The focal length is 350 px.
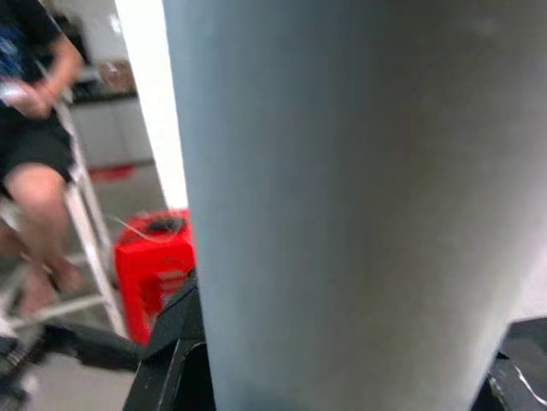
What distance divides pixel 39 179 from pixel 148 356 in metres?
1.25

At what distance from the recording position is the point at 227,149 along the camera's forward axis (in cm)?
4.3

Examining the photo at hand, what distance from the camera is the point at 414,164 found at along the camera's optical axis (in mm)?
39

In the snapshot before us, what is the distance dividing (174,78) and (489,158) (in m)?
0.04

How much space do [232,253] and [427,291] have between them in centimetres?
2.7

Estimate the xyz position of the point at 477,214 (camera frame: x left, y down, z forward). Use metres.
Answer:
(-0.025, 0.001, 0.042)

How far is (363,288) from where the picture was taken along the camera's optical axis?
4.5 centimetres

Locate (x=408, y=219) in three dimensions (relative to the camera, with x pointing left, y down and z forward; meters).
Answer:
(-0.016, 0.002, 0.041)

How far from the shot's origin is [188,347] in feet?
0.21

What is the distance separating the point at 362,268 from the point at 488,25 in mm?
29

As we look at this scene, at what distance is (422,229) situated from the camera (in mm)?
42

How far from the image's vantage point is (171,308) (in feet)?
0.24

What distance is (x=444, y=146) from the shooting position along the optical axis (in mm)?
38

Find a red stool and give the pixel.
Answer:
(154, 258)

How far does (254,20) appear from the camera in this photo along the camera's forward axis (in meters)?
0.04

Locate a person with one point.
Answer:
(35, 129)
